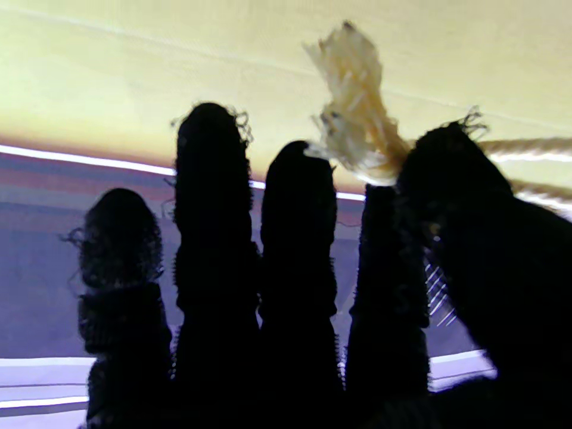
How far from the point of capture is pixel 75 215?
0.629 feet

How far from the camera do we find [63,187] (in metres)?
0.178

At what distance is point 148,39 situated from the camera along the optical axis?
5.52 inches

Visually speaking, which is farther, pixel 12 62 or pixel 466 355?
pixel 466 355

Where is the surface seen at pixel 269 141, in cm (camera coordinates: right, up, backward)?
(-1.0, 4.2, -18.8)

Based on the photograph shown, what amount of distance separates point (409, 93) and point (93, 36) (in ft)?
0.536

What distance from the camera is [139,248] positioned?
8.8cm

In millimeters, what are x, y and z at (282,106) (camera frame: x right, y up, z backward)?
(-3, 58, -176)

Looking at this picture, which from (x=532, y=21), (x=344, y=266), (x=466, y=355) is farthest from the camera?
(x=466, y=355)

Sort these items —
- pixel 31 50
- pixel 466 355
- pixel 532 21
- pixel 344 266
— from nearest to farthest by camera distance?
pixel 31 50 → pixel 532 21 → pixel 344 266 → pixel 466 355

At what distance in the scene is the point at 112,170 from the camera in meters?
0.178

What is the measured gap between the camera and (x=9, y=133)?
152 millimetres

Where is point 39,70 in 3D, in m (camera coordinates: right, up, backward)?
(-0.112, 0.066, -0.137)

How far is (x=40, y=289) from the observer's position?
0.221 m

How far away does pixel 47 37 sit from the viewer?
0.131m

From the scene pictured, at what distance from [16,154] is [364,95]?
0.178 metres

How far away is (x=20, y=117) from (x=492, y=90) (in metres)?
0.259

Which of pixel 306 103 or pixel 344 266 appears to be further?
pixel 344 266

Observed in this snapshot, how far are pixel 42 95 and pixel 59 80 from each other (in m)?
0.012

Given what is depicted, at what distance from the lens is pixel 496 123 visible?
220mm

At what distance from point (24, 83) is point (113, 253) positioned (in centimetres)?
11.7

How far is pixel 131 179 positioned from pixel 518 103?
241mm
